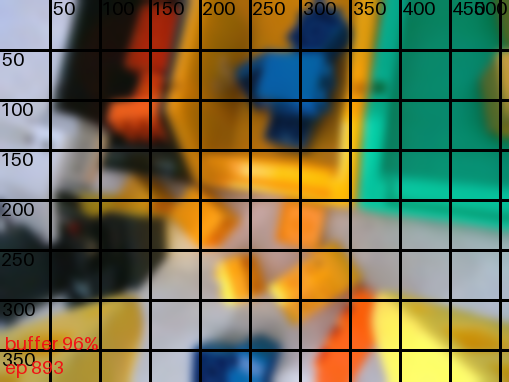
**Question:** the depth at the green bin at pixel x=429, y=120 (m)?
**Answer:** 0.212 meters

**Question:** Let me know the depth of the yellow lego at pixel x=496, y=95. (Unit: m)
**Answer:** 0.181 meters

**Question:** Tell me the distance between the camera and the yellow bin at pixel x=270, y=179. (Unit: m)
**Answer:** 0.211 meters

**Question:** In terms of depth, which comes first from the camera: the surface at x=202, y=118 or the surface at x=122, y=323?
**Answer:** the surface at x=122, y=323

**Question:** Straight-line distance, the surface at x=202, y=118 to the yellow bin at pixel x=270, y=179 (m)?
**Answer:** 0.066 meters

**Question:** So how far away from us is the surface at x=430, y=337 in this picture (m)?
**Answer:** 0.064 meters

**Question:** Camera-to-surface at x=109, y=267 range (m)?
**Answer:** 0.200 meters

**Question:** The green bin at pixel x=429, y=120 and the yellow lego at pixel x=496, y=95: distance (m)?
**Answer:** 0.038 meters

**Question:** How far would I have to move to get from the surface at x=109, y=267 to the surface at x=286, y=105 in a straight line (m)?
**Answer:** 0.154 meters

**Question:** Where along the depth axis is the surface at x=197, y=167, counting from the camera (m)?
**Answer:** 0.229 meters

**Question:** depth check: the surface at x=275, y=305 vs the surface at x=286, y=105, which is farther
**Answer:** the surface at x=275, y=305

